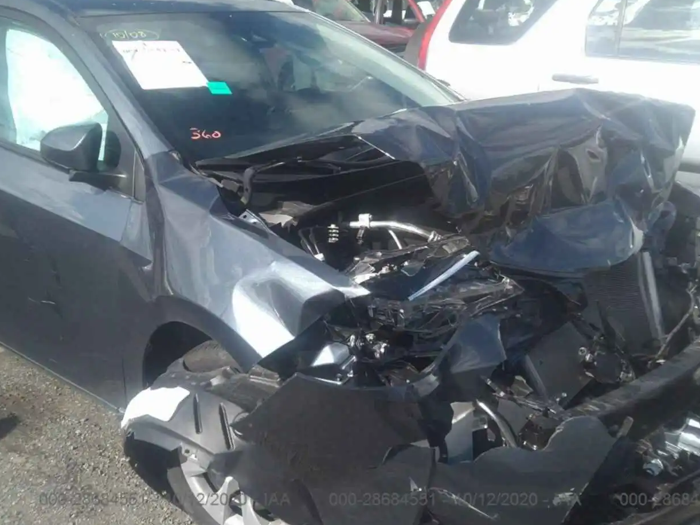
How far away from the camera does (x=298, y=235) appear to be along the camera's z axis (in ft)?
8.76

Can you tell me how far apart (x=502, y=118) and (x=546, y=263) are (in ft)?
2.52

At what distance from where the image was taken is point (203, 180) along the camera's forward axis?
266cm

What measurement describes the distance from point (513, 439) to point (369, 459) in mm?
371

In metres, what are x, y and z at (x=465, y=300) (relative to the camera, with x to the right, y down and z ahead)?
(0.33, 0.11, 2.46)

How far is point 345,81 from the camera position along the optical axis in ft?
12.1

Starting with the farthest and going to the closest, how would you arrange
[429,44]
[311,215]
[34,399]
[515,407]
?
[429,44], [34,399], [311,215], [515,407]

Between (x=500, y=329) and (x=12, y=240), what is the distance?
6.16 ft

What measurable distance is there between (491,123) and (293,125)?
2.48ft

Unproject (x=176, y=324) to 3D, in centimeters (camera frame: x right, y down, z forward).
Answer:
(-55, 20, 266)

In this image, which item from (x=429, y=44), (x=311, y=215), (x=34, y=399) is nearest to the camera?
(x=311, y=215)

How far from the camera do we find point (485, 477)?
205 cm

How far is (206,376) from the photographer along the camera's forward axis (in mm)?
2493

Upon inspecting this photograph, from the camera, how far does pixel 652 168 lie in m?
2.99

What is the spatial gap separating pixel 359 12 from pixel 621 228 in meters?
11.8

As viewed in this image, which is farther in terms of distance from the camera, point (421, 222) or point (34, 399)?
point (34, 399)

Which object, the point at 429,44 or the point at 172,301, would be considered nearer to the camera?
the point at 172,301

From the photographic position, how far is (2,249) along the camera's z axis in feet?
10.5

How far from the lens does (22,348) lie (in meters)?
3.35

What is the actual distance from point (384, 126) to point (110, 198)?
95 centimetres

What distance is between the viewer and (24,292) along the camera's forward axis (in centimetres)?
320

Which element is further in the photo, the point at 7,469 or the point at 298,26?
the point at 298,26

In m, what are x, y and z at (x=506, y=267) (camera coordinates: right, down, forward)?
(0.44, 0.01, 2.43)
